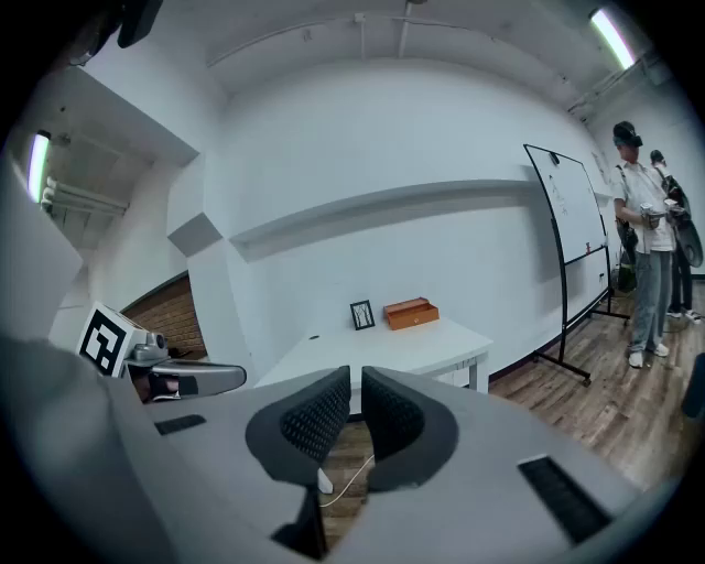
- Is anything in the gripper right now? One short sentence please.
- No, the gripper isn't holding anything.
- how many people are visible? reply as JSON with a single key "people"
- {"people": 2}
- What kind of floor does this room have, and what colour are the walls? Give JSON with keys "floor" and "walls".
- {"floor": "wood-look planks", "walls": "white"}
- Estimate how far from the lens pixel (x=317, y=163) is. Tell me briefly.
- Around 92.3 centimeters.
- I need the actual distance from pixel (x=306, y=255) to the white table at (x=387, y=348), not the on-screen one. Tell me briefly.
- Approximately 78.7 centimeters.
